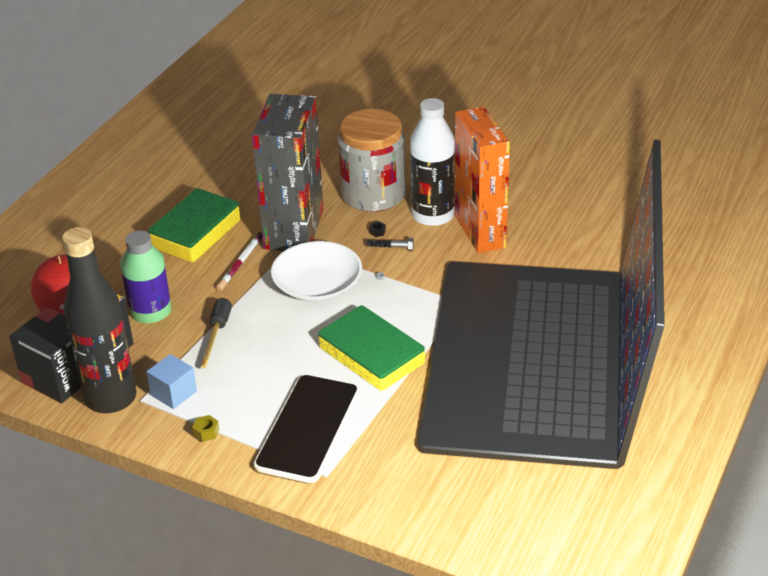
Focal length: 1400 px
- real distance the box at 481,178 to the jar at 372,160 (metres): 0.17
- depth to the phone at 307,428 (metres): 1.55
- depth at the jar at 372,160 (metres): 1.81
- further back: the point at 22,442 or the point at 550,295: point at 22,442
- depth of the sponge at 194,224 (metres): 1.81
